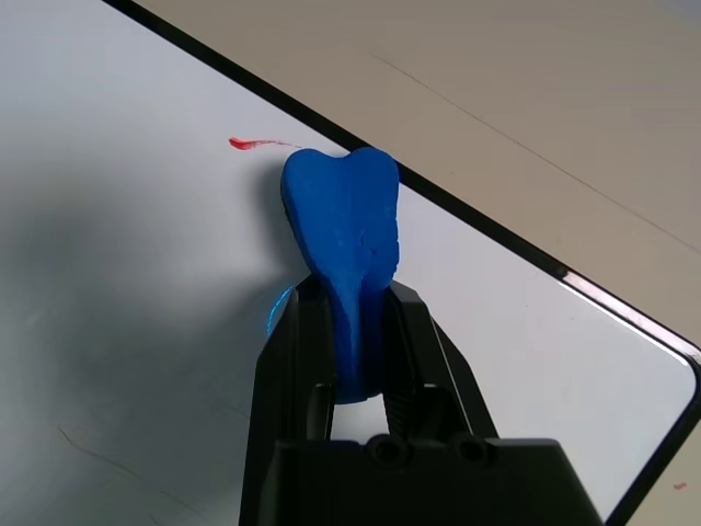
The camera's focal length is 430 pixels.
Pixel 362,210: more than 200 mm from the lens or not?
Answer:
No
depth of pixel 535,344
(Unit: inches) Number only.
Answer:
6.8
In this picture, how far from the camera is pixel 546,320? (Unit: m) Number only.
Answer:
0.174
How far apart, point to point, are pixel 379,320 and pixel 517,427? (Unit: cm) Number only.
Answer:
8.8
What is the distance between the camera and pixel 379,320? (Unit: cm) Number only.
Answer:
11.9
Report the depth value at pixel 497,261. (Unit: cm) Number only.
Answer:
17.7
